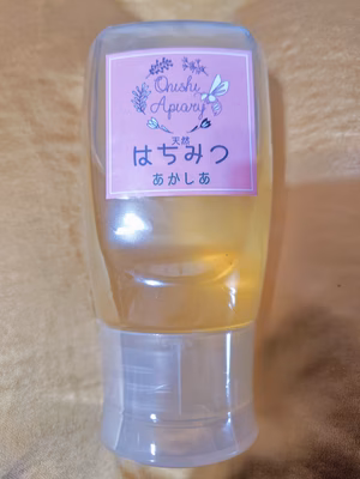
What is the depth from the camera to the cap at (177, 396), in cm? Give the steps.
Edge pixels: (102, 403), (253, 403)
Physical span across the view ≈ 6.1 cm
Span in pixels = 253 - 102 = 151 px
Focal length ≈ 320 px
Distance = focal length * physical span / span in pixels = 320 * 6.1 / 151 = 12.9 cm
